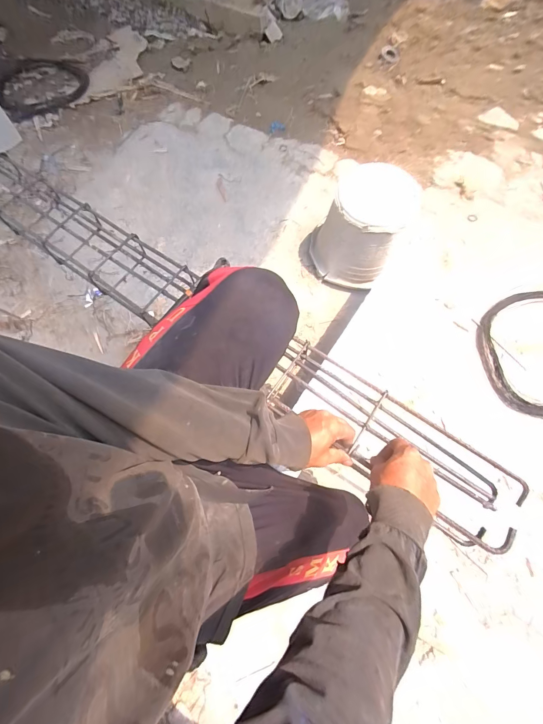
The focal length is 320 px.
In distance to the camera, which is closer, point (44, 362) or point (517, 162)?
point (44, 362)

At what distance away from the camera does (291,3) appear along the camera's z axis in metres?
1.462

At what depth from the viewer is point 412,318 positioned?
90.8cm

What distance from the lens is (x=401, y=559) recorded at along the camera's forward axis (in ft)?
1.045

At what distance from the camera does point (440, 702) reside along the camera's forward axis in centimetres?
61.4

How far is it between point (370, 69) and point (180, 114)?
2.807 ft

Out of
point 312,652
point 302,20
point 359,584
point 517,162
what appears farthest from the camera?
point 302,20

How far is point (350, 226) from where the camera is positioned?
791 millimetres

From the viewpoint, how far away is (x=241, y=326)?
0.378 metres

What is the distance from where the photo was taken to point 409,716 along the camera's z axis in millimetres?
607

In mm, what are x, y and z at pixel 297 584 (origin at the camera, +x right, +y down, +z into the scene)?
(41, 350, 497)

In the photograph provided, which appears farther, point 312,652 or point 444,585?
point 444,585

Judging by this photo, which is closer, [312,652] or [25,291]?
[312,652]

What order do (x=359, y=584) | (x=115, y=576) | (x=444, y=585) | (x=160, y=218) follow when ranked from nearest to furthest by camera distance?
1. (x=115, y=576)
2. (x=359, y=584)
3. (x=444, y=585)
4. (x=160, y=218)

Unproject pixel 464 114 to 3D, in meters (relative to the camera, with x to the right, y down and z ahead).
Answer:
(0.778, -1.000, 1.271)

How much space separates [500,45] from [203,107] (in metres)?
1.444

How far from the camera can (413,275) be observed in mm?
915

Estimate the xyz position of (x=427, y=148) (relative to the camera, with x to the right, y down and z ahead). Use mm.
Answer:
(586, -804, 1186)

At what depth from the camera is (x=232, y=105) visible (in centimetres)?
127.3

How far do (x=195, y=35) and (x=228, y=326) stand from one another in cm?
183.4

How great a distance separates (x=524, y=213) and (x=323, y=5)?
1460 mm

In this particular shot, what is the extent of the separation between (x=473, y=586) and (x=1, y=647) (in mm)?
848

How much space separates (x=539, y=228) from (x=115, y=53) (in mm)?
1912
